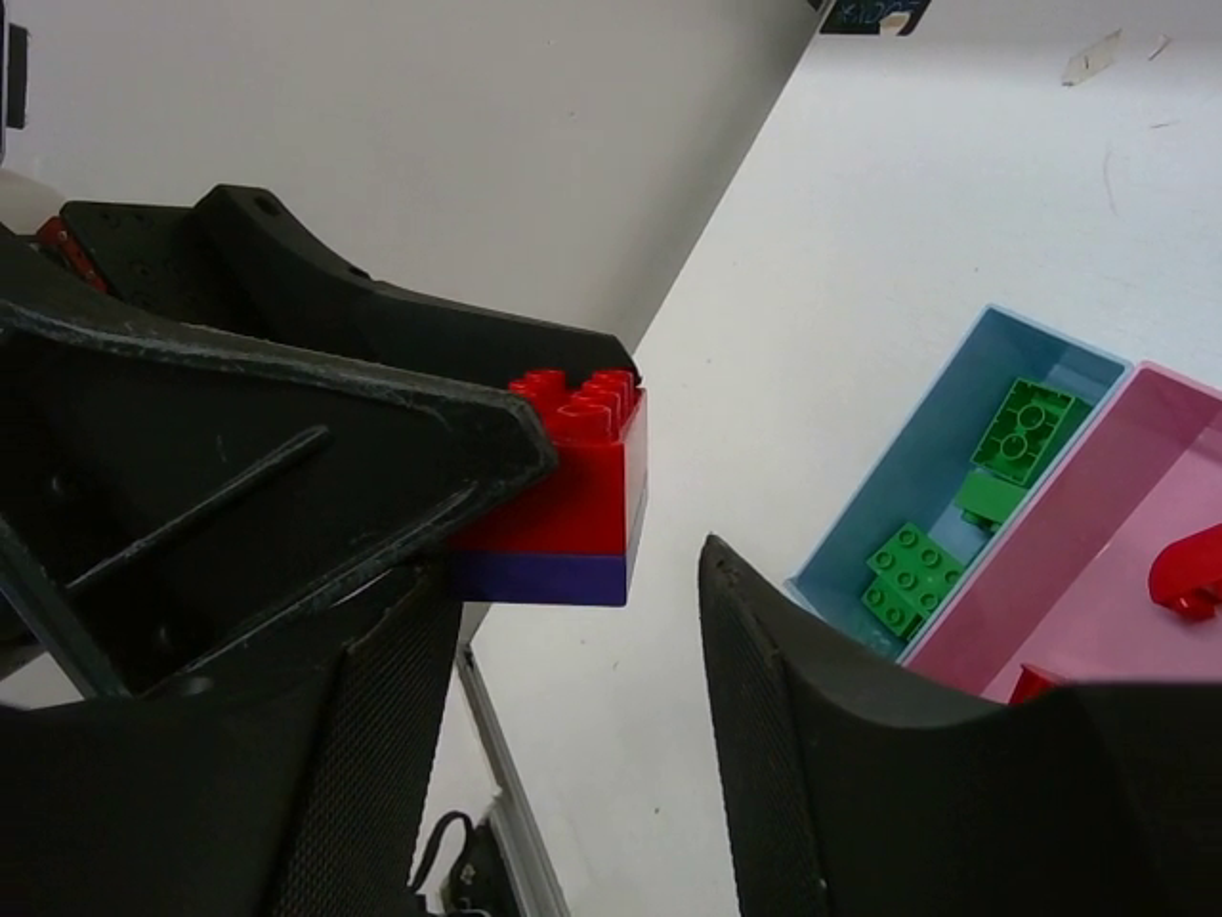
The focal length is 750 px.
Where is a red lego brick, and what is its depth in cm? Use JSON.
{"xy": [1186, 572], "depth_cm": 28.2}
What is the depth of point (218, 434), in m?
0.123
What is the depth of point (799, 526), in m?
0.488
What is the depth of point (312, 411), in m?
0.120
